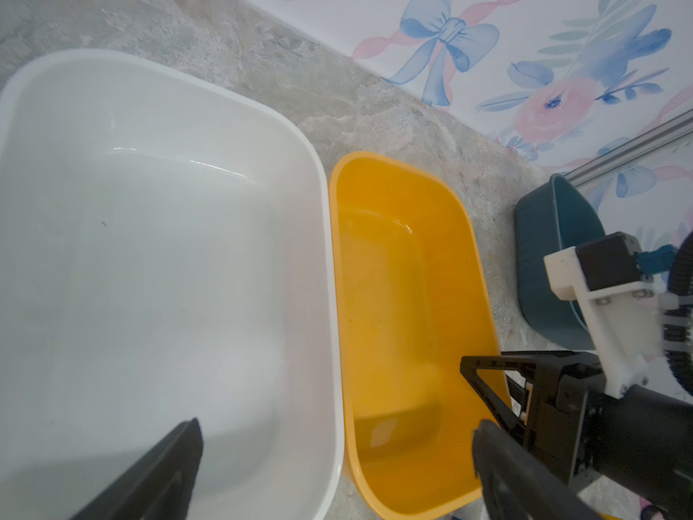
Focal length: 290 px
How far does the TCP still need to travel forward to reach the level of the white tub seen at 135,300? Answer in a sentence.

Ignoring sideways offset, the white tub seen at 135,300 is ahead of the fingertips along the approach axis by 3.8 in.

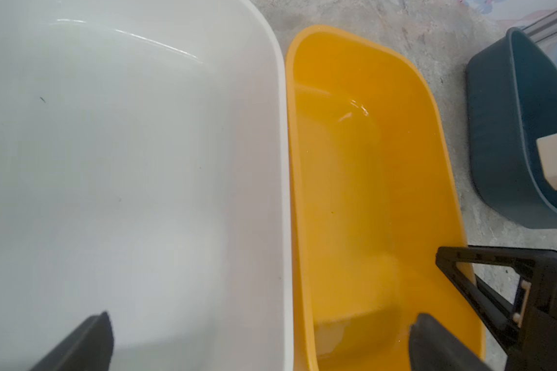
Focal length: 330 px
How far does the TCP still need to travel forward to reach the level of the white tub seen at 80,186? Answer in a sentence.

Ignoring sideways offset, the white tub seen at 80,186 is ahead of the fingertips along the approach axis by 3.9 in.

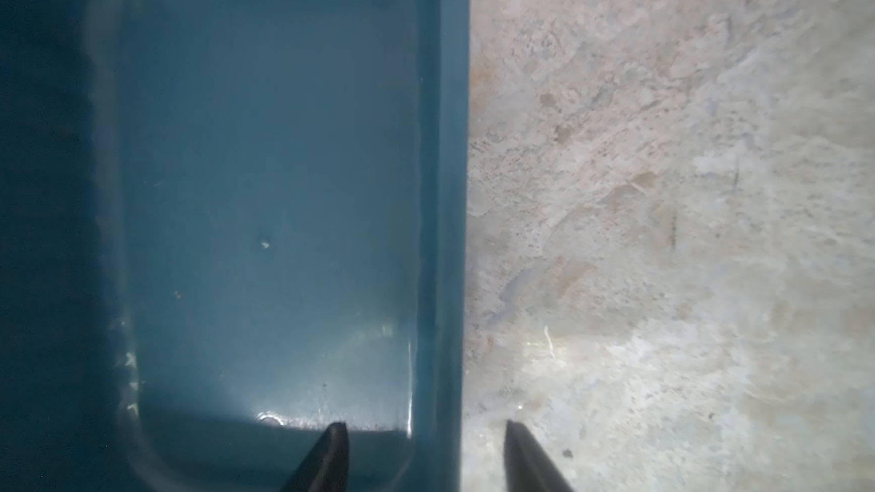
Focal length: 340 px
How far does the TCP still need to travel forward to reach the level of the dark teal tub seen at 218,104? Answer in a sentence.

Ignoring sideways offset, the dark teal tub seen at 218,104 is ahead of the fingertips along the approach axis by 3.5 in.

